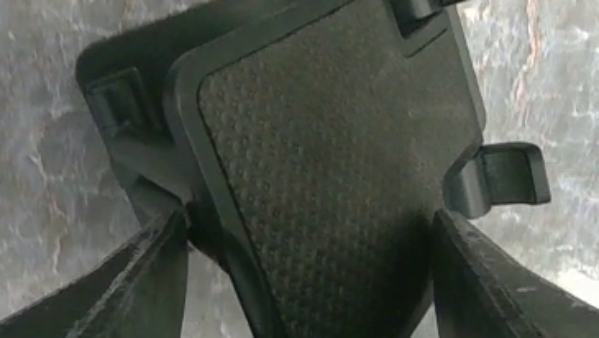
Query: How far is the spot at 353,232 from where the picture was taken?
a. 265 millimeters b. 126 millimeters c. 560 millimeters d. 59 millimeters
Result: b
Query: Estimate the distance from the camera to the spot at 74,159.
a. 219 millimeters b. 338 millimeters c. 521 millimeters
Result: a
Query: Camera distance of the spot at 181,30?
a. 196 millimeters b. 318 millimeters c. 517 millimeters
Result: a
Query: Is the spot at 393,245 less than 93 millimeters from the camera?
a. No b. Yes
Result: a
